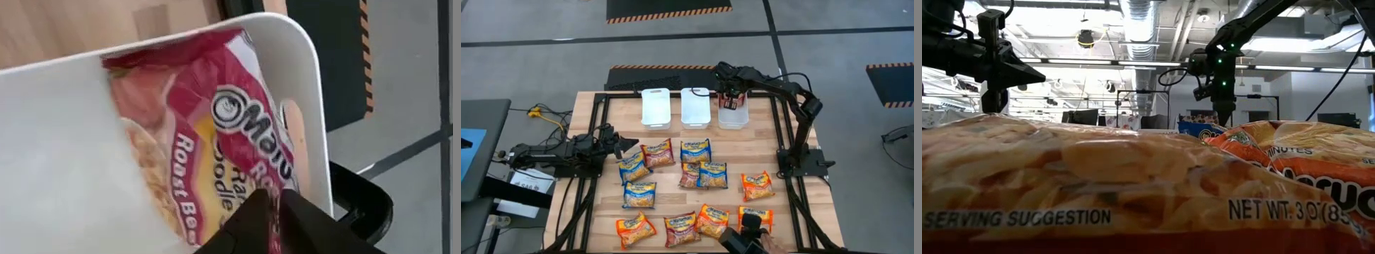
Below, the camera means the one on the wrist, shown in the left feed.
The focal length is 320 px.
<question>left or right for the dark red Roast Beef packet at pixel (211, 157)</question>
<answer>Left, I think.</answer>
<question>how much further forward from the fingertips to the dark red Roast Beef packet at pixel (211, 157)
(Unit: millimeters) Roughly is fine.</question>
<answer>About 19 mm.</answer>
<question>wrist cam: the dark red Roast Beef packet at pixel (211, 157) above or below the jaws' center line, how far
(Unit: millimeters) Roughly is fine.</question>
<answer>9 mm up.</answer>
